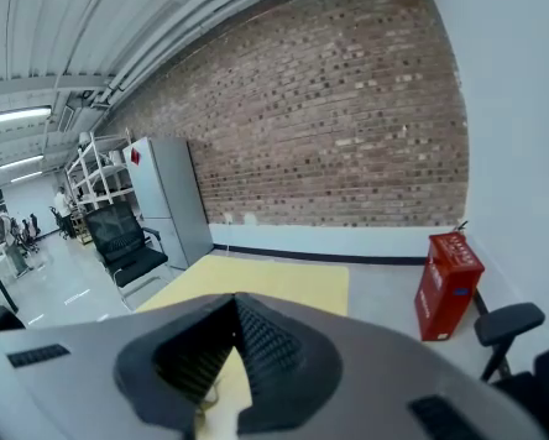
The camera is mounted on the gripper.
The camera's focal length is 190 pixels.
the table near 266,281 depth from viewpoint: 0.606 m
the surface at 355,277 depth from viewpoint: 1.560 m
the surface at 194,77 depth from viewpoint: 1.488 m
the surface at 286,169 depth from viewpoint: 1.631 m
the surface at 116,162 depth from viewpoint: 2.074 m
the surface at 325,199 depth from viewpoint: 1.628 m
